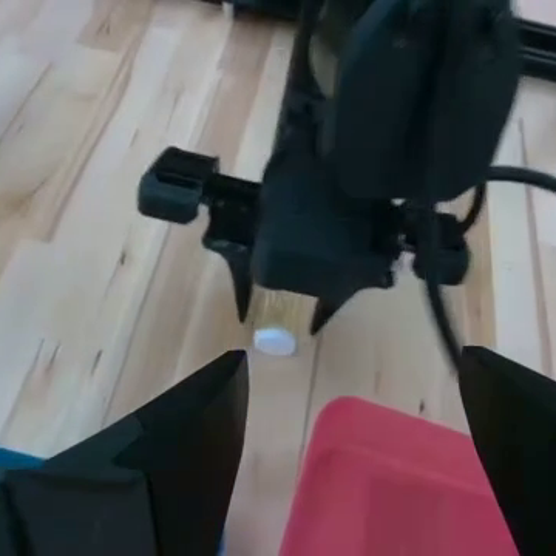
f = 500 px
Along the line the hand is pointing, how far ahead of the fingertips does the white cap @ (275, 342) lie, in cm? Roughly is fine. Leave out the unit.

21

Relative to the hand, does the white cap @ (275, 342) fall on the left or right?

left

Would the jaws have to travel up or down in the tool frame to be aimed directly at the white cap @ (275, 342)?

down

